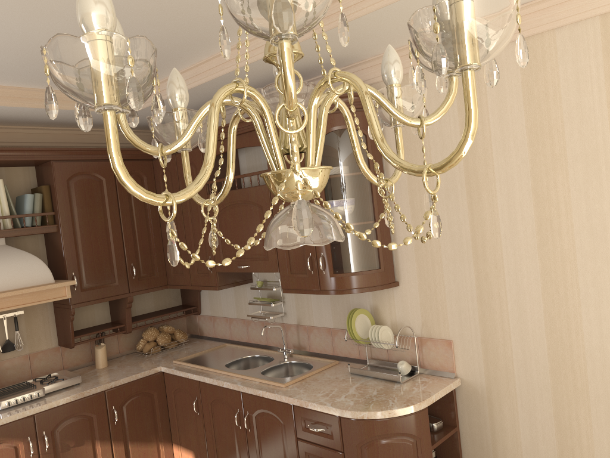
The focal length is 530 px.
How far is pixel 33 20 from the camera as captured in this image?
6.74 feet

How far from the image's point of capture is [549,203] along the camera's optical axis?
88.7 inches

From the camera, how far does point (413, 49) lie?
642 millimetres

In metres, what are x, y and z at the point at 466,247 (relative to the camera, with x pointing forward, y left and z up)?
(2.54, -0.78, -0.09)

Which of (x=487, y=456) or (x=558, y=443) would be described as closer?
(x=558, y=443)

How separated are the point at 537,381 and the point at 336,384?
96 centimetres

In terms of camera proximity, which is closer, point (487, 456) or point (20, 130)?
point (487, 456)

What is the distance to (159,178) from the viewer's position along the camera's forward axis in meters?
3.80

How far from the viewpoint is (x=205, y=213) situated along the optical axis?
3.45 meters

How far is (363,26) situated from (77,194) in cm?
219

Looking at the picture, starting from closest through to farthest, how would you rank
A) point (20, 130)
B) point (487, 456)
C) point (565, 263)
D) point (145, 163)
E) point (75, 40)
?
1. point (75, 40)
2. point (565, 263)
3. point (487, 456)
4. point (20, 130)
5. point (145, 163)

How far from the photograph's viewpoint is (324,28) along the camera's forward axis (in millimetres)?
2259

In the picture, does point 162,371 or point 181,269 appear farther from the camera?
point 181,269

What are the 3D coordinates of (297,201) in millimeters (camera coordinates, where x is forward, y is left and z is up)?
(480, 7, 25)

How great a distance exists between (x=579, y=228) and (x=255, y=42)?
1.67 metres

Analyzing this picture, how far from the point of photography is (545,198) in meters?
2.26

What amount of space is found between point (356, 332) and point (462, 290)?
1.99 feet

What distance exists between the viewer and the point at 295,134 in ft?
1.99

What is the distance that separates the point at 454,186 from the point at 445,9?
2.19 metres

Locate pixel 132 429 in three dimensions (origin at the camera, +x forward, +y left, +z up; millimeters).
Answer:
(3302, 1078, -1253)

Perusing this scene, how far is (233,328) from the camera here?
3.87 meters

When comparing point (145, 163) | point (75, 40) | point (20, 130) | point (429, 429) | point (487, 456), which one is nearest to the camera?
point (75, 40)

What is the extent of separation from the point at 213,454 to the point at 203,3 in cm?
248
